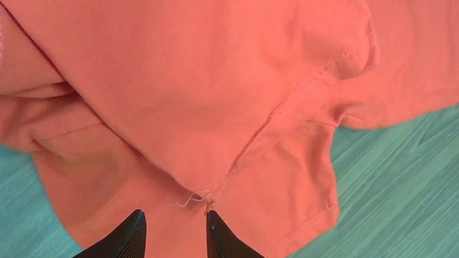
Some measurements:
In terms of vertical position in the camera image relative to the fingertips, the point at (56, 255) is further down.
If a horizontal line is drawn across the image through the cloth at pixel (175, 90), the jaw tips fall below it.
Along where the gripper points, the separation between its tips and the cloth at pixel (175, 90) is 2.2in.
